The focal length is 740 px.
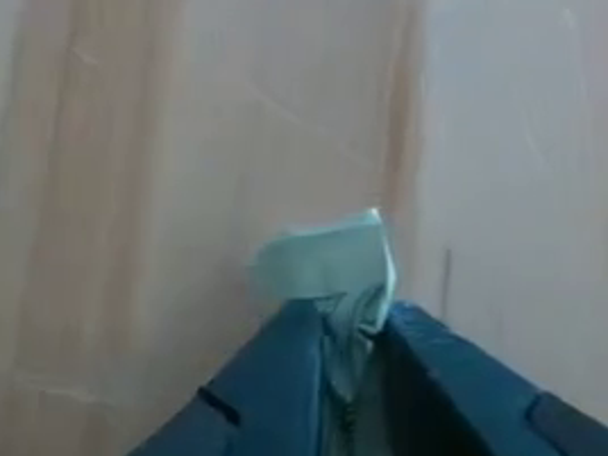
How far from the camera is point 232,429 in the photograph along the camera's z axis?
0.223 feet

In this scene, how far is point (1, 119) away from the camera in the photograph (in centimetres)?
12.2

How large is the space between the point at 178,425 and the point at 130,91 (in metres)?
0.072

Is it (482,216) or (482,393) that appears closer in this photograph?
(482,393)

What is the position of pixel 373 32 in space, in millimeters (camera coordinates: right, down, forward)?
(12, -34, 130)

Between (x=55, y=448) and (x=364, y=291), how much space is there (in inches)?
2.00

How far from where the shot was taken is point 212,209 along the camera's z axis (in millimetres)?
120

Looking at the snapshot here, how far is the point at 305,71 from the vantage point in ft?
0.418

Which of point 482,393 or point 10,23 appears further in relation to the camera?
point 10,23

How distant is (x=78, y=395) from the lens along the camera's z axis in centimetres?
11.1

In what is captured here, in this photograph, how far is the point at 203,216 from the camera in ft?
0.392

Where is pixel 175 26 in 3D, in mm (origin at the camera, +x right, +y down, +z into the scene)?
(-22, -35, 129)

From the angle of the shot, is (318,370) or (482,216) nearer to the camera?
(318,370)

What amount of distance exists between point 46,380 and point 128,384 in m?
0.012

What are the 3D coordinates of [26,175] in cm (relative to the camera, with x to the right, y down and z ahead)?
(-4.5, -0.9, 12.0)

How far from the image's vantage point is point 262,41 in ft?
0.421

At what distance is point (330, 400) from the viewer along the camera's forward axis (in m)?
0.100

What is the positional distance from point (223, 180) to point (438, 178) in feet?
0.117

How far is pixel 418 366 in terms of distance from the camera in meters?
0.083

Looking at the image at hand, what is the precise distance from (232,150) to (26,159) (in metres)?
0.034
